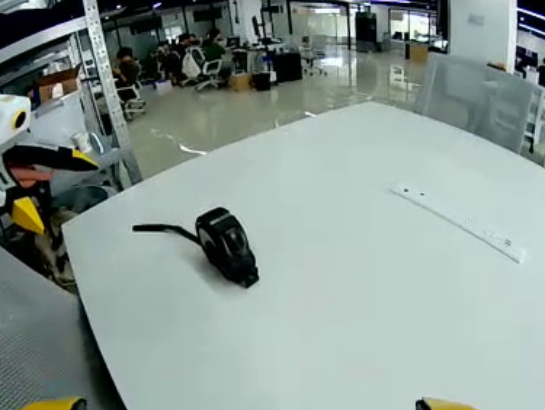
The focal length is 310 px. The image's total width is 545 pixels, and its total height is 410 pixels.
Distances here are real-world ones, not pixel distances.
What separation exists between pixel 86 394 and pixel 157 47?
273.95 inches

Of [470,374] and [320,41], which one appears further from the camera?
[320,41]

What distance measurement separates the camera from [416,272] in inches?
15.85

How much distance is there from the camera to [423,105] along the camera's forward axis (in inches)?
44.10

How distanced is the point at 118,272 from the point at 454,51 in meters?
5.859

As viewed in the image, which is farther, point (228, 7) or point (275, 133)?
point (228, 7)

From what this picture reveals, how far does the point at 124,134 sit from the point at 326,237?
92.7cm

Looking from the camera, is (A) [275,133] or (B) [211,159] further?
(A) [275,133]

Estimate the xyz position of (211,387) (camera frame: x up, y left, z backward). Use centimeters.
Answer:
(-19.1, 6.2, -28.0)

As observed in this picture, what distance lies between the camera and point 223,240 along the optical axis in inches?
15.10

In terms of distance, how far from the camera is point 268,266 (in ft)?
1.416

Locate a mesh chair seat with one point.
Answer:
(13, 384)

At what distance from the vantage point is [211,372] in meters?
0.296

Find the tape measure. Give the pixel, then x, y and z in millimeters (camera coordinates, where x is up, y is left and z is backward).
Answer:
(227, 243), at (-48, 57, -385)

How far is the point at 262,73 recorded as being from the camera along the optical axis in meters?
4.655

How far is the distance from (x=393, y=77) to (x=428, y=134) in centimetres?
486.8

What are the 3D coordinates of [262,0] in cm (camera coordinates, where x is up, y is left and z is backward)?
(436.6, 8.2, -550.8)

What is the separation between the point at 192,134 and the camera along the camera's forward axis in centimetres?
337.7

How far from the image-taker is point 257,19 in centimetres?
560.5
